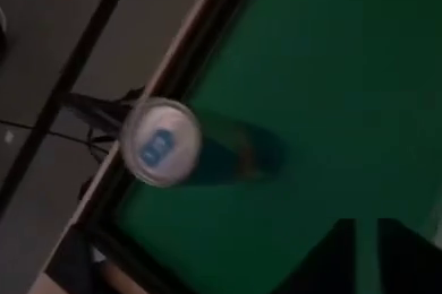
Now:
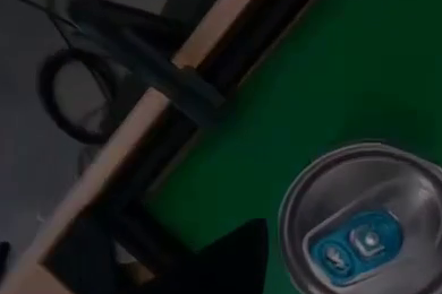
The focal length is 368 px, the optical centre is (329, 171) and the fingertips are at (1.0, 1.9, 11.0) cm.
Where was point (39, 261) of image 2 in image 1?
[44, 271]
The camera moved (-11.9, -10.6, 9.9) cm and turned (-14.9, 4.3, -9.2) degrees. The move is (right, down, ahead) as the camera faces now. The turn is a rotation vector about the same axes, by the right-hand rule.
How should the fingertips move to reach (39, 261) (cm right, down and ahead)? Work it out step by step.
Same point in image 1: (44, 271)
Lens distortion: small
Without the rotation = (44, 271) rotated by (14.9, -4.3, 9.2) degrees = (-2, 126)
Parallax in y = 126 - 261 = -135 px
Pixels from centre = 126 - 171 = -45 px
Depth = (focal length × move down - pixels from centre × move ahead) / parallax = (368 × (-10.6) - (-45) × 9.9) / (-135) = (-3900.8 - (-445.5)) / (-135) = -3455.3 / (-135) = 25.6 cm
Right of the camera ≈ -20.5 cm
Down from the camera ≈ 6.4 cm
Offset = (right, down, depth) - fingertips = (-20.5, 6.4, 25.6) - (1.0, 1.9, 11.0) = (-21.5, 4.5, 14.6) cm
Between the fingers? no
